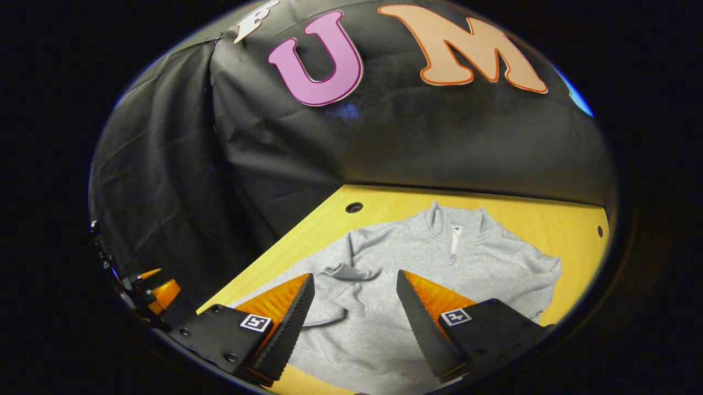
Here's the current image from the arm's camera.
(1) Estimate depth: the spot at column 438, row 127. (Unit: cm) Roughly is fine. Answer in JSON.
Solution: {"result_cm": 36}
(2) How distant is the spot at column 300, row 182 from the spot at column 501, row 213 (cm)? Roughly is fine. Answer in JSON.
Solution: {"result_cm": 67}
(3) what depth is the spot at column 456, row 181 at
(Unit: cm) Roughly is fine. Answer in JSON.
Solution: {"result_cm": 42}
